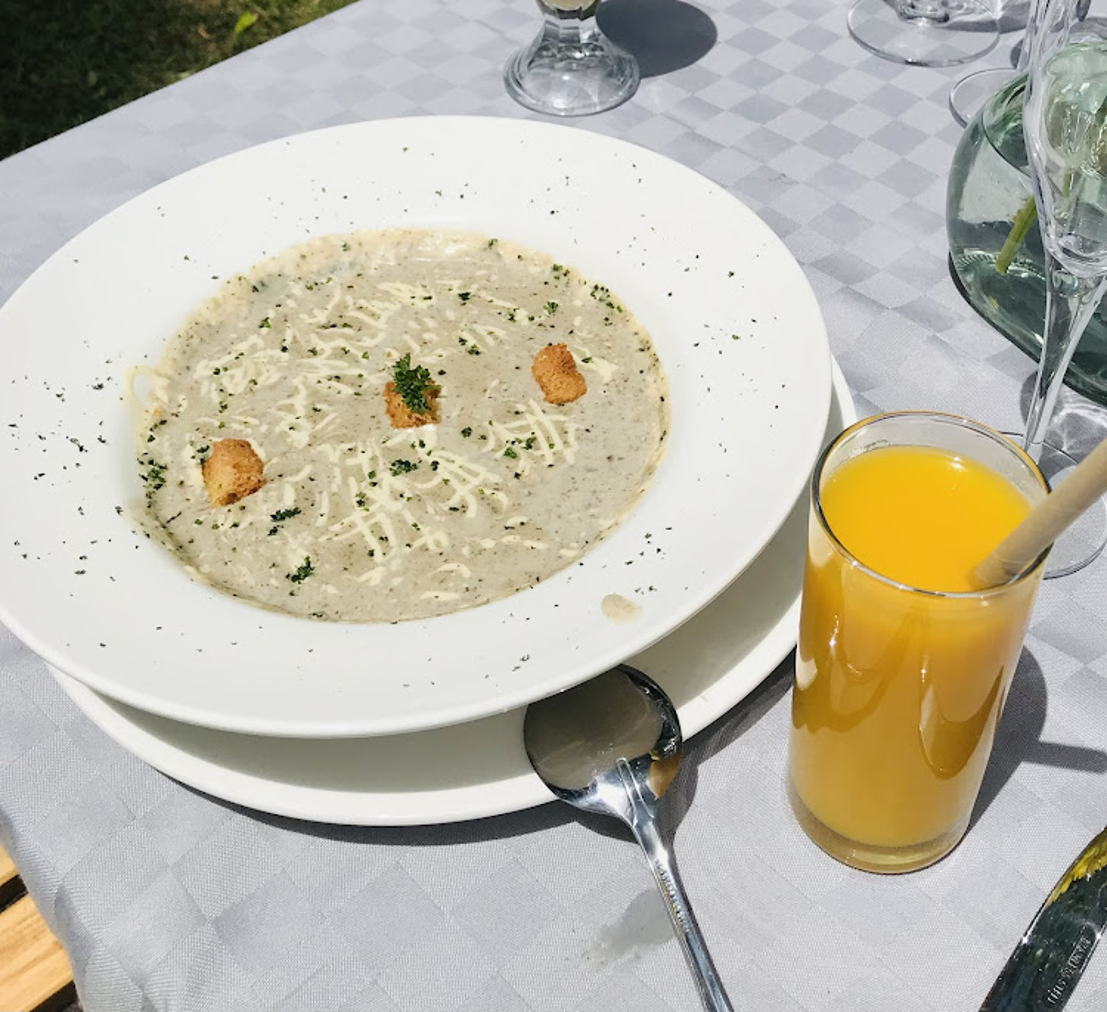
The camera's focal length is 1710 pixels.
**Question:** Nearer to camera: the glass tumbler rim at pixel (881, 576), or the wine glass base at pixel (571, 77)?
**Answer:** the glass tumbler rim

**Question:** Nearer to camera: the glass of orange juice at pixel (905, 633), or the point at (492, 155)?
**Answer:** the glass of orange juice at pixel (905, 633)

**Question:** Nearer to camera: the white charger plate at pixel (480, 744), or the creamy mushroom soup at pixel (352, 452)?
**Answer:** the white charger plate

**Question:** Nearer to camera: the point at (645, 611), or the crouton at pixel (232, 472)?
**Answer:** the point at (645, 611)

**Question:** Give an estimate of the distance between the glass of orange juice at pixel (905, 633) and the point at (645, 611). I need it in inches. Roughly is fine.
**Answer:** Estimated: 3 in.

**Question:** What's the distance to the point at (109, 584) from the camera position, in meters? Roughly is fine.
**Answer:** I'd estimate 0.52 m.

